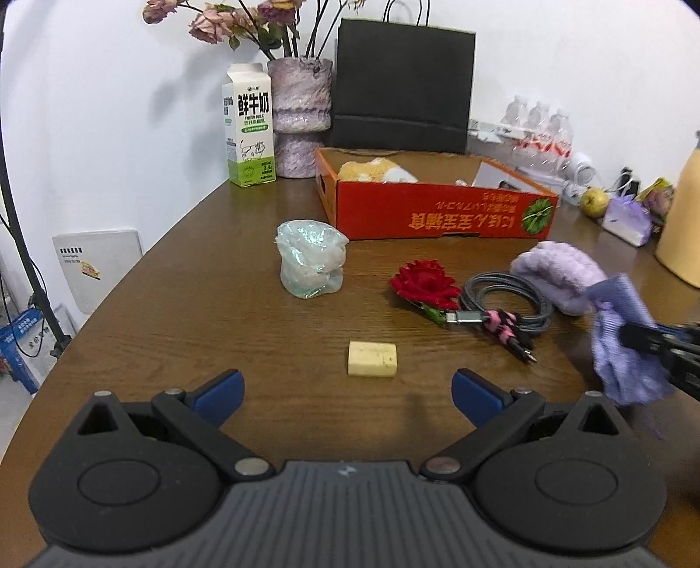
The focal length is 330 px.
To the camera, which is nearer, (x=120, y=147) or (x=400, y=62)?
(x=400, y=62)

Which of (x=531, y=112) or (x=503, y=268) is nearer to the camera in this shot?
(x=503, y=268)

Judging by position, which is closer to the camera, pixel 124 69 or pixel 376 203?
pixel 376 203

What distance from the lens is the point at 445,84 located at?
486 millimetres

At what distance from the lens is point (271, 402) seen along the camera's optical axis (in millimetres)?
186

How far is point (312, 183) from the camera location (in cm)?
56.5

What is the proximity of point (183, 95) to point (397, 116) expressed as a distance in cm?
49.2

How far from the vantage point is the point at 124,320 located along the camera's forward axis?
9.35 inches

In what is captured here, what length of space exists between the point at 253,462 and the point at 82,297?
4.149 feet

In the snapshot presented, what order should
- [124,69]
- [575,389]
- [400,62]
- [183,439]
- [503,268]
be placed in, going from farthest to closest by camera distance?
[124,69] → [400,62] → [503,268] → [575,389] → [183,439]

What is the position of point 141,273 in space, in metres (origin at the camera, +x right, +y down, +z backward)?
(-0.223, -0.019, -0.301)

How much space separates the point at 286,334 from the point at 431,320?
11.3 cm

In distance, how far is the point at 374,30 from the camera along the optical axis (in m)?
0.444

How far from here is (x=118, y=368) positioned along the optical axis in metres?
0.193

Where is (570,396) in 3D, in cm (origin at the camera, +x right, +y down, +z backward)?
(15.9, 7.6, -18.5)

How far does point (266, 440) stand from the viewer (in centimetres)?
16.4

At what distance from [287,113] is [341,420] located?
0.529 m

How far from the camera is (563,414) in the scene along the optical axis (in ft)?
0.256

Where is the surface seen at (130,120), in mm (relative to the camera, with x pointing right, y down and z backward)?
(-550, -430, -602)

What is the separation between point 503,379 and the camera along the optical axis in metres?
0.203

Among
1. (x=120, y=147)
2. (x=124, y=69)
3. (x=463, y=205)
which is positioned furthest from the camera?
(x=120, y=147)

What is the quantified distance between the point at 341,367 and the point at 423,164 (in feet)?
1.516

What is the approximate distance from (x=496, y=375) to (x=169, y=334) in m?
0.246
